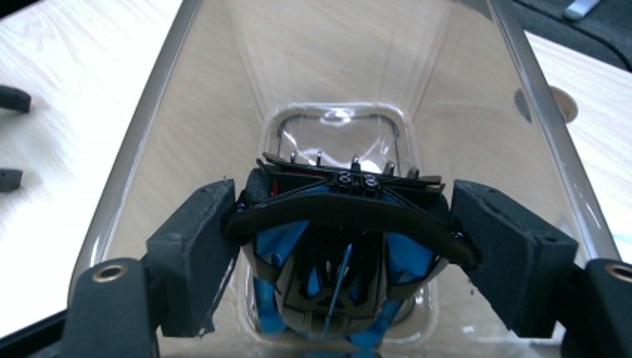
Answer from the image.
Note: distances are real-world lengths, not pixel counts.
The segment joining the point at (570, 325) and the point at (60, 69) has a length of 460 mm.
The segment joining the point at (415, 146) and the point at (24, 309) has a length of 311 mm.
The segment joining the point at (561, 90) and the point at (449, 309) has a length of 232 mm.
Given the point at (449, 309) and the point at (424, 58), the farther one from the lens is the point at (424, 58).
The point at (415, 146) is at a depth of 271 mm.
The point at (570, 325) is at a depth of 62 mm.
